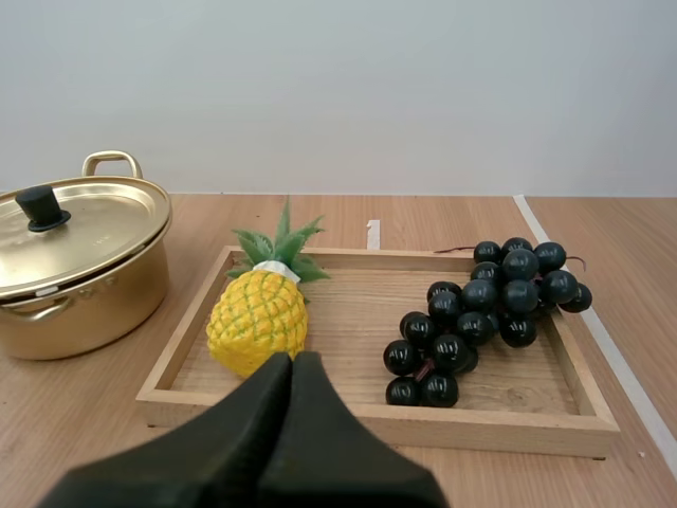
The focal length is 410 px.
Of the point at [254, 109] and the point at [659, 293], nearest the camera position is the point at [659, 293].
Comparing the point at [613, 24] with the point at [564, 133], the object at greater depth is the point at [564, 133].
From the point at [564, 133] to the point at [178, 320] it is 16.5 in.
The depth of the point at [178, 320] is 12.7 in.
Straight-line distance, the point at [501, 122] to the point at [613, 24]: 4.7 in.
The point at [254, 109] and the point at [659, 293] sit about 16.3 in from each other.
